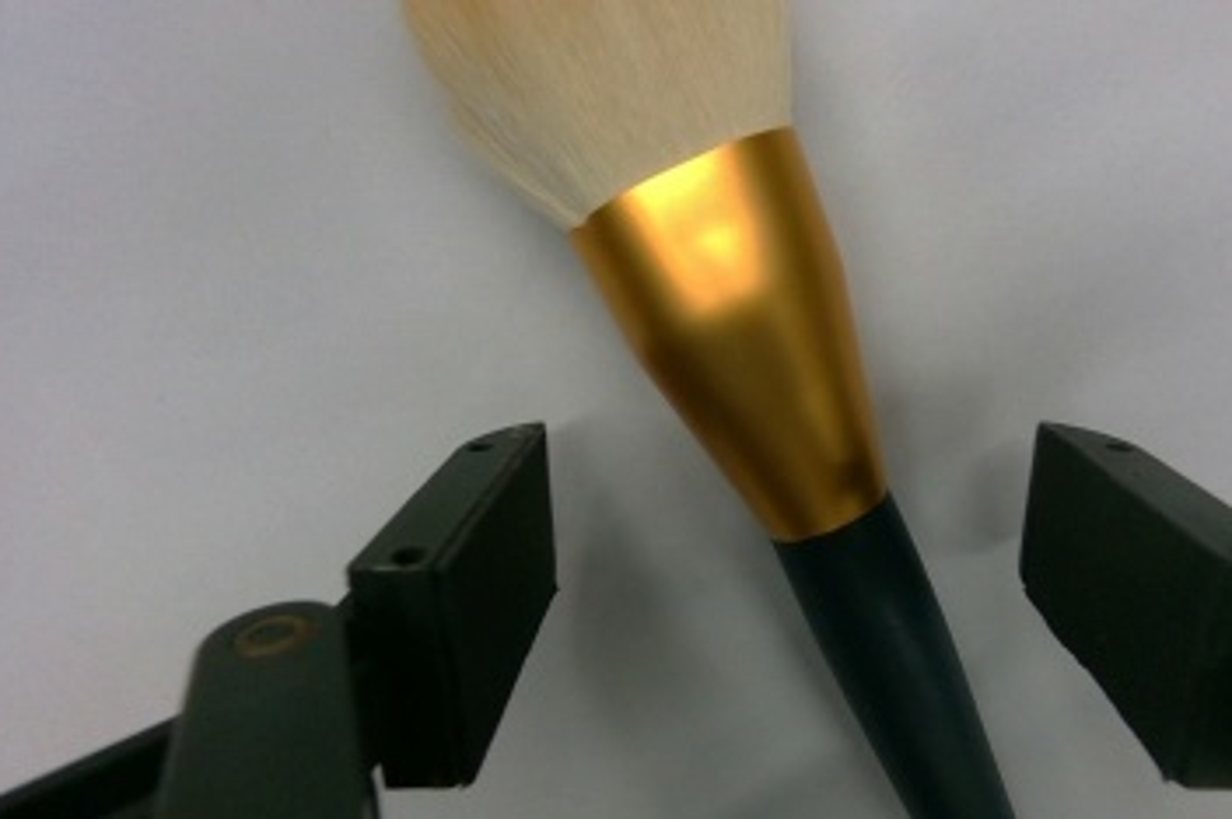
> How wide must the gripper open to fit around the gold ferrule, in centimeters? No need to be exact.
around 2 cm
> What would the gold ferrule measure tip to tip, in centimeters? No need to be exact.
around 4 cm
